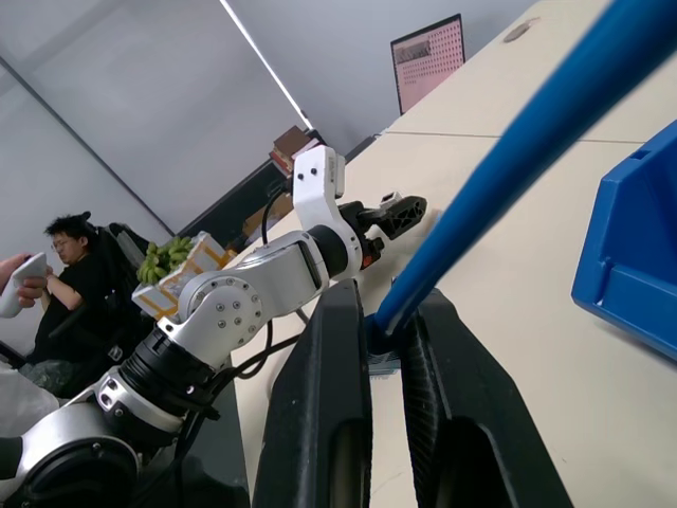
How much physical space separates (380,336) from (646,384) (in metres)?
0.177

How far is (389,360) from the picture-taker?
3.51 inches

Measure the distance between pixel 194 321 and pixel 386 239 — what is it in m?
0.213

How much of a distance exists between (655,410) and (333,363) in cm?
18.7

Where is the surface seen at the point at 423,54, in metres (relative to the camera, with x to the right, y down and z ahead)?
(0.247, -0.572, 1.168)

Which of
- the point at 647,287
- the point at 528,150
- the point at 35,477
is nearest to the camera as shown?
the point at 528,150

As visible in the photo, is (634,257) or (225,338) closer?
(634,257)

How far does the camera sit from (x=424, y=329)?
74 mm

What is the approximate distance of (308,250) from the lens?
32.0cm

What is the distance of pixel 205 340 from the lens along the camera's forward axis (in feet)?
0.940

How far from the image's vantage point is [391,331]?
3.10 inches

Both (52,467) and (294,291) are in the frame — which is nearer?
(52,467)

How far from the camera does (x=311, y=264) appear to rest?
323 mm

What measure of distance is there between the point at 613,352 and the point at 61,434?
319mm

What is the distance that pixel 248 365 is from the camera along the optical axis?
36.3cm

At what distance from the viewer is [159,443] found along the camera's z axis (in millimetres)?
291

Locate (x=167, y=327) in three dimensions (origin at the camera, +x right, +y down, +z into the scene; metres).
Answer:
(-0.117, 0.049, 0.289)

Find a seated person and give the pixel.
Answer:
(63, 286)
